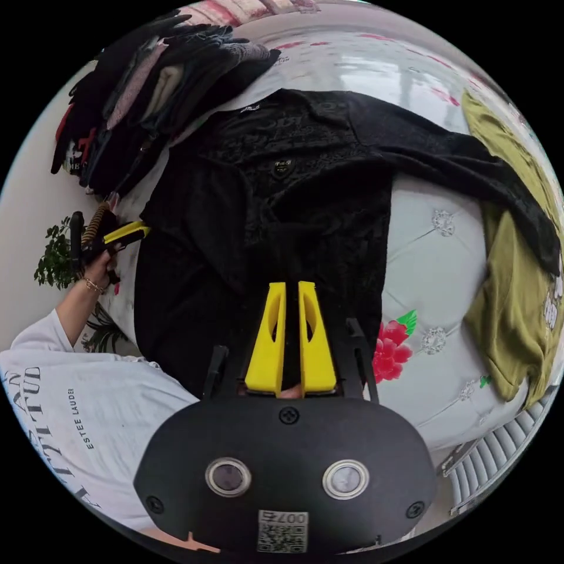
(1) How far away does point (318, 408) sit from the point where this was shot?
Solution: Around 45 millimetres
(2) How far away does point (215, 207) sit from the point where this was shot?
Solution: Around 248 millimetres
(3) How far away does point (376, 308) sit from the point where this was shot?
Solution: Around 164 millimetres
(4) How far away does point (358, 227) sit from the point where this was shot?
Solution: Around 172 millimetres
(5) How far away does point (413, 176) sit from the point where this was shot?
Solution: Around 147 millimetres
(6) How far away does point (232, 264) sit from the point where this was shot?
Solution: Around 233 millimetres
